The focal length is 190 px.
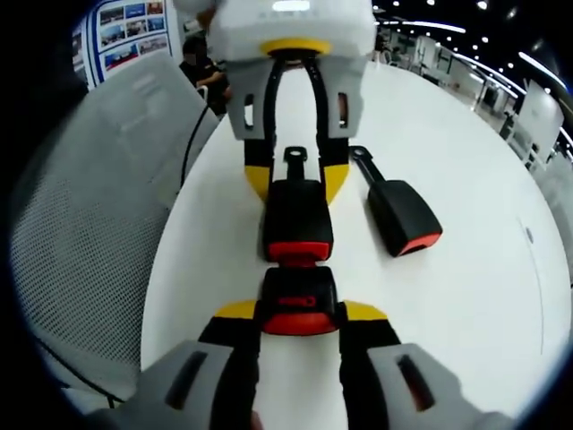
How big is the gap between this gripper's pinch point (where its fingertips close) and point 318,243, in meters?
0.048

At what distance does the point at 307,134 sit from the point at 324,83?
160 mm

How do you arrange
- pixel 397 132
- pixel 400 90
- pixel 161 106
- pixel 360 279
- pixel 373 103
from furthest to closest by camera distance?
pixel 400 90 > pixel 373 103 > pixel 397 132 > pixel 161 106 > pixel 360 279

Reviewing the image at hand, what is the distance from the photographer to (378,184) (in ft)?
0.546

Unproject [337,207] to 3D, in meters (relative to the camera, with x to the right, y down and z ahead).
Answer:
(0.044, -0.013, 0.180)

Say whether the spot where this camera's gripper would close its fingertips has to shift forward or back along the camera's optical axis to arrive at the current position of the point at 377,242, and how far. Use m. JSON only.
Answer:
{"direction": "forward", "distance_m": 0.032}

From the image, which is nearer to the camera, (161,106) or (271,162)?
(271,162)

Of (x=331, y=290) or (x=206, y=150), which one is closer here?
(x=331, y=290)

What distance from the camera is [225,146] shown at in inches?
9.85

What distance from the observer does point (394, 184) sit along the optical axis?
164 millimetres

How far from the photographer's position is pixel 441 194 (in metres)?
0.189

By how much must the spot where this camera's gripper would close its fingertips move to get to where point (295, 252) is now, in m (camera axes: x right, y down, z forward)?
(-0.001, -0.039, 0.007)

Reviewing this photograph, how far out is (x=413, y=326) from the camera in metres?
0.112

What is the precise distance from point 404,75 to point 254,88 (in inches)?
49.32

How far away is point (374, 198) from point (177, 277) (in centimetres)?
19.5

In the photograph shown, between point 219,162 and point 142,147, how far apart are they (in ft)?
0.365

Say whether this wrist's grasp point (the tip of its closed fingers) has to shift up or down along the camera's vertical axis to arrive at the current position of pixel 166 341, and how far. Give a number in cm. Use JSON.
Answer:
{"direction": "down", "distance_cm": 4.0}

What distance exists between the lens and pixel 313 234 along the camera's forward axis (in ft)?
0.426

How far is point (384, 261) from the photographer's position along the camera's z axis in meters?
0.146

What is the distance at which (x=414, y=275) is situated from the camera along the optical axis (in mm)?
136

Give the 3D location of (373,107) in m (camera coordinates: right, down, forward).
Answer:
(0.181, -0.251, 0.338)

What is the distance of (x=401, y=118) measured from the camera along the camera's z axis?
312mm

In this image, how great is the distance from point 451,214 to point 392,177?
0.300ft

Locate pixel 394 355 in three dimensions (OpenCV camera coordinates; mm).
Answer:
(38, 50, 49)

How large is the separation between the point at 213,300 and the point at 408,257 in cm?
17.1

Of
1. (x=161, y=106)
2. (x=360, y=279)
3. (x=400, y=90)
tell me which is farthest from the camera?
(x=400, y=90)

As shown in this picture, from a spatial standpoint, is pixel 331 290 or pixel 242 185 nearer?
pixel 331 290
